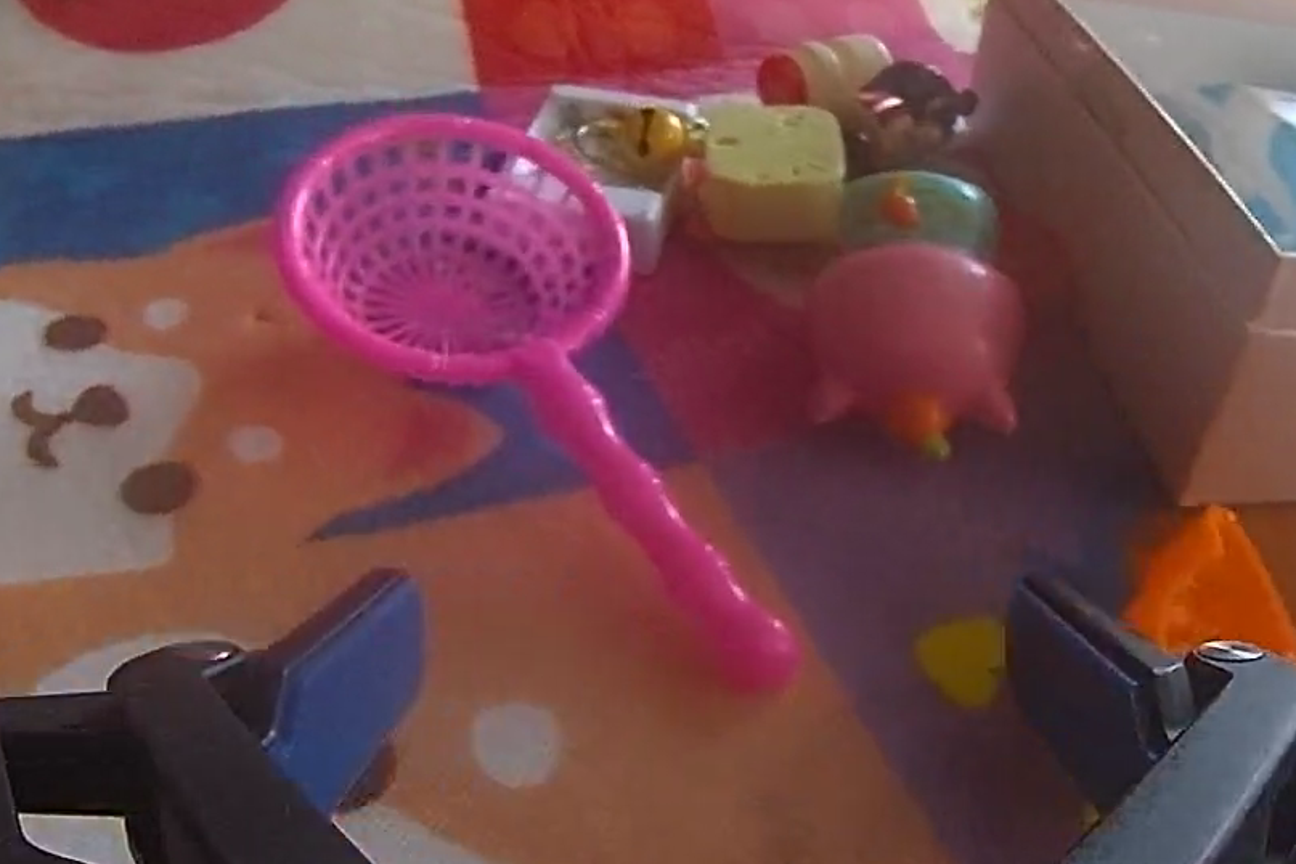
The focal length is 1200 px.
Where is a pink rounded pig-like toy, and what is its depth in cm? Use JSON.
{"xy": [916, 346], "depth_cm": 26.2}
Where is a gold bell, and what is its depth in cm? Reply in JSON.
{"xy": [617, 137], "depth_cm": 35.3}
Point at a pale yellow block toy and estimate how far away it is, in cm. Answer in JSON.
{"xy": [776, 171], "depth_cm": 32.1}
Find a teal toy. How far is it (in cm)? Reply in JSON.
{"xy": [924, 211], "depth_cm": 28.4}
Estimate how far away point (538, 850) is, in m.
0.180
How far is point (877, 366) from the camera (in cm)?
26.6
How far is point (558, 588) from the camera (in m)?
0.229
